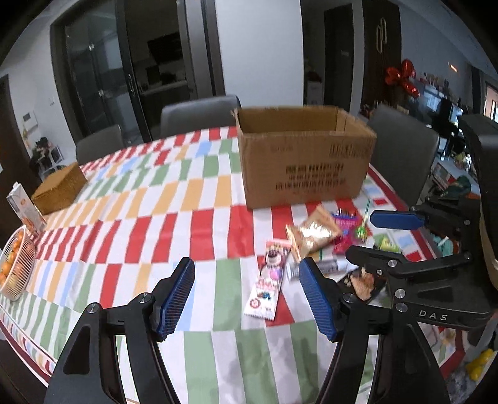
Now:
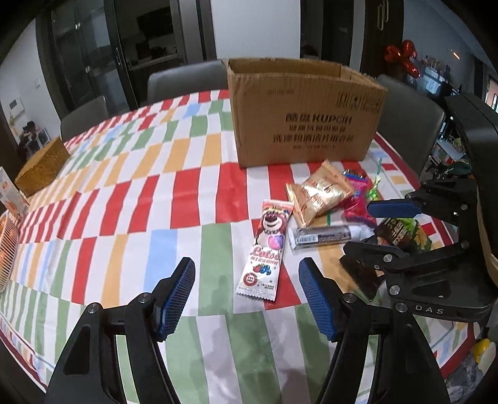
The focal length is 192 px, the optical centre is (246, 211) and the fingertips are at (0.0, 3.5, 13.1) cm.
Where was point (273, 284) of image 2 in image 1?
[273, 307]
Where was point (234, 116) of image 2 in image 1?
[243, 165]
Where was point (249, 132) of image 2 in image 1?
[255, 182]
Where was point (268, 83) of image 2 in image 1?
[270, 142]
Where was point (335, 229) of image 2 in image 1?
[325, 264]
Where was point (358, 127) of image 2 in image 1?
[349, 171]
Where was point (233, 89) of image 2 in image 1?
[242, 147]
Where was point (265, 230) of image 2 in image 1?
[267, 264]
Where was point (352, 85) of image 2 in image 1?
[342, 137]
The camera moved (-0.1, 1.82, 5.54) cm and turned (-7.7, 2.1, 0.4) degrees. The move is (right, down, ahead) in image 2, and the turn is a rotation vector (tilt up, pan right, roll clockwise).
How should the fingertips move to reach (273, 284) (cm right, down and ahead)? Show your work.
Match in image 1: (273, 307)
Lens distortion: too large to triangulate
Depth by eye ≈ 17.9 cm
Right of the camera ≈ 2.7 cm
Down from the camera ≈ 7.2 cm
From the fingertips = (right, down, depth) - fingertips = (2.7, 7.2, 17.9) - (0.0, 3.5, 13.1) = (2.7, 3.7, 4.8) cm
If I closed now, would that point be between the fingertips? no
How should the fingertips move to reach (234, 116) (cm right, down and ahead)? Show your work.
Match in image 1: (243, 165)
Lens distortion: too large to triangulate
Depth by eye ≈ 22.3 cm
Right of the camera ≈ -1.5 cm
Down from the camera ≈ -12.1 cm
From the fingertips = (right, down, depth) - fingertips = (-1.5, -12.1, 22.3) - (0.0, 3.5, 13.1) = (-1.5, -15.6, 9.2) cm
If I closed now, would that point be between the fingertips? no
